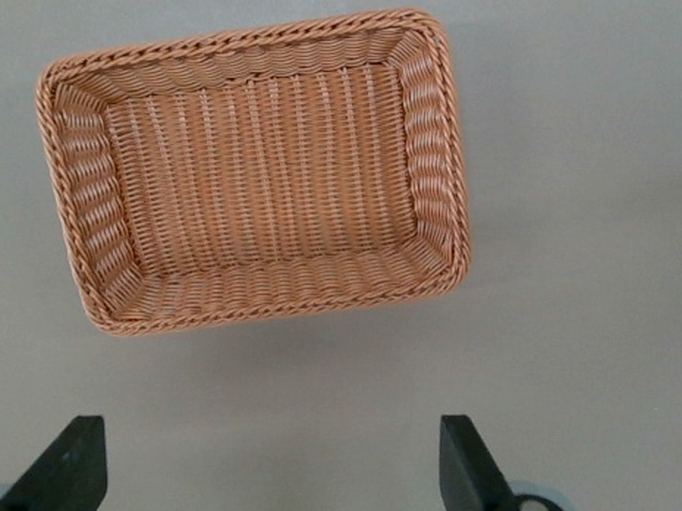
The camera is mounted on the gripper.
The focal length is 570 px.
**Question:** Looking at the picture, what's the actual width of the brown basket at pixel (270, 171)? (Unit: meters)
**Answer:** 0.24 meters

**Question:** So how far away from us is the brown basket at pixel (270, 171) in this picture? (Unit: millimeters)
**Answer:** 531 millimeters

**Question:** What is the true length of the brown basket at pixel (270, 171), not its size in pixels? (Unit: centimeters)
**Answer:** 34 centimeters

